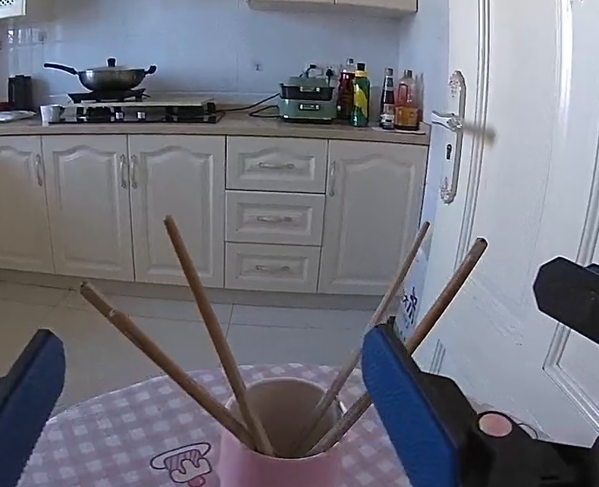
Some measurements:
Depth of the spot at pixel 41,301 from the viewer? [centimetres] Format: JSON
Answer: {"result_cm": 184.7}
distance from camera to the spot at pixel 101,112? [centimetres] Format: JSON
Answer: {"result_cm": 186.2}
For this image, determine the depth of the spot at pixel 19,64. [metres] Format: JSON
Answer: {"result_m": 2.080}
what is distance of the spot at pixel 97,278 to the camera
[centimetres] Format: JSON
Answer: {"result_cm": 198.8}
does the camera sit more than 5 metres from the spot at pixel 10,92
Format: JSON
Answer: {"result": false}
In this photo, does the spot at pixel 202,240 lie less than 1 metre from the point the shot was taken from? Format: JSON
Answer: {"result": false}
